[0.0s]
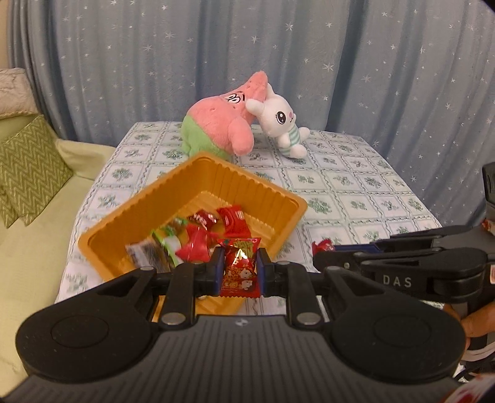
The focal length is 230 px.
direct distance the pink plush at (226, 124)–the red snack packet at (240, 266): 36.4 centimeters
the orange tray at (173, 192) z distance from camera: 36.9 centimeters
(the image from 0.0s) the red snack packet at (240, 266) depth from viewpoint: 13.5 centimeters
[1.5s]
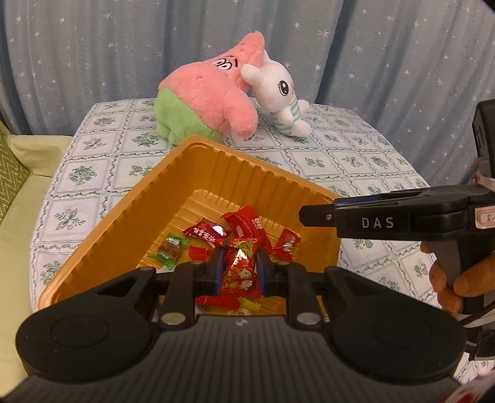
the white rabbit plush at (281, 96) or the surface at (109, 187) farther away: the white rabbit plush at (281, 96)
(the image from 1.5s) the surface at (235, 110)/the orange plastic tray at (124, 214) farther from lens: the surface at (235, 110)
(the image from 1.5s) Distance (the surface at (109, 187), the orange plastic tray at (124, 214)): 12.4 centimeters
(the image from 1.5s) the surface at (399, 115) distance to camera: 72.4 centimeters
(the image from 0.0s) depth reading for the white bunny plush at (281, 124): 49.4 centimeters
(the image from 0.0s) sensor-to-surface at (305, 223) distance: 40.3 centimeters
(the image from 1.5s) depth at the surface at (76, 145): 34.1 centimeters
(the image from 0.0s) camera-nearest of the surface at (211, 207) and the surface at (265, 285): the surface at (265, 285)
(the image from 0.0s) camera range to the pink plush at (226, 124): 44.6 centimeters
